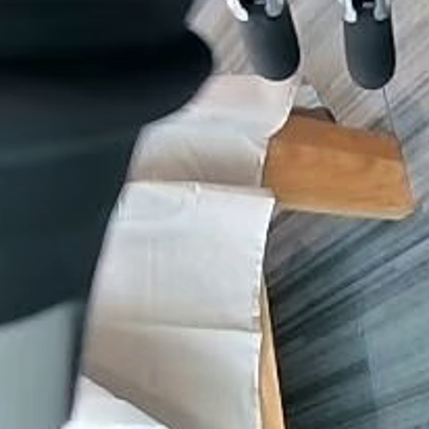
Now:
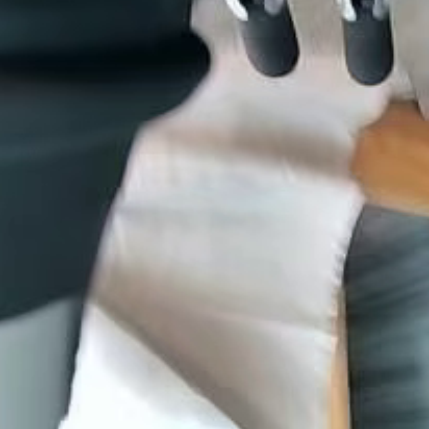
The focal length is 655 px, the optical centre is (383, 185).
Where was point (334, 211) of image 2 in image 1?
[250, 219]
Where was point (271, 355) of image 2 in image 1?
[200, 358]
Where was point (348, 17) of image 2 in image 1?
on the gripper
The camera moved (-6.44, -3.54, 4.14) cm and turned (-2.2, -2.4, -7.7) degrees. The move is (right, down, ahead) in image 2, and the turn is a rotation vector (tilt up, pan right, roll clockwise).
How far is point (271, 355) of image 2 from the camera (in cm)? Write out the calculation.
Match in image 1: (200, 358)
Lens distortion: small
Without the rotation = (200, 358) rotated by (2.2, 2.4, 7.7) degrees = (211, 306)
Shift in x = 211 - 271 = -60 px
Pixels from centre = 211 - 383 = -172 px
Depth = (focal length * move right - pixels from centre * move ahead) / shift = (655 * (-6.44) - (-172) * 4.14) / (-60) = (-4218.2 - (-712.08)) / (-60) = -3506.12 / (-60) = 58.4 cm
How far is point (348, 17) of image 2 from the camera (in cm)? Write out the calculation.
Match in image 1: it moves with the camera, so can't triangulate
Depth ~ 18.7 cm
